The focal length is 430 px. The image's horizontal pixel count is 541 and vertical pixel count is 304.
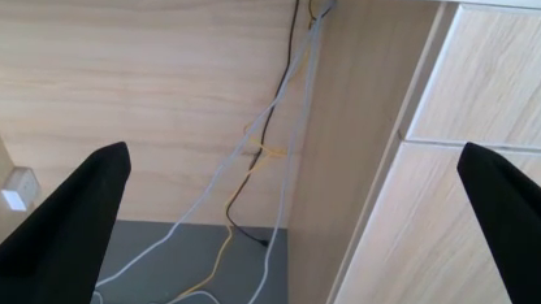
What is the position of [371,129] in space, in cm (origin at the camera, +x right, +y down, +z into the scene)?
(11.2, -2.4, 48.0)

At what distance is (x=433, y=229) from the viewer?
0.446 metres

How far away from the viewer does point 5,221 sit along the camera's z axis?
3.545ft

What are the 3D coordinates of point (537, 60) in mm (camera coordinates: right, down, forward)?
(186, -63, 305)

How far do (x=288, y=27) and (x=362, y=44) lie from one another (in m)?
0.323

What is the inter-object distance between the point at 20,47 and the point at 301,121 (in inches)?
23.89

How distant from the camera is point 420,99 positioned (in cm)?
34.0

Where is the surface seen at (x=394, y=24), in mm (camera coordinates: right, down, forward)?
(121, -124, 428)

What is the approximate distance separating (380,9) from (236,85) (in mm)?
491

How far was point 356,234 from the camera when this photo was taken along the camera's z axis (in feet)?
1.616

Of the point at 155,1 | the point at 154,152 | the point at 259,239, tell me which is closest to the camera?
the point at 155,1

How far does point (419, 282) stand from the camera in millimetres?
527

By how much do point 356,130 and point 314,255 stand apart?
319mm

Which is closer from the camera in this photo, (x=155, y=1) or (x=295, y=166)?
(x=155, y=1)

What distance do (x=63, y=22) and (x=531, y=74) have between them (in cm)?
82.3

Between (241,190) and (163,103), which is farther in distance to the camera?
(241,190)

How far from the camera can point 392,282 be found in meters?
0.531

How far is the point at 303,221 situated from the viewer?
36.72 inches

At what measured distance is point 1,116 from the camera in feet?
3.307

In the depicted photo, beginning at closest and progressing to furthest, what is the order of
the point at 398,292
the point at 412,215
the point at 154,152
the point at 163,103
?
1. the point at 412,215
2. the point at 398,292
3. the point at 163,103
4. the point at 154,152

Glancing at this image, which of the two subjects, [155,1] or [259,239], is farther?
[259,239]

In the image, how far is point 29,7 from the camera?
82.9 centimetres

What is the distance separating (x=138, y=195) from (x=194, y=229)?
0.187 meters
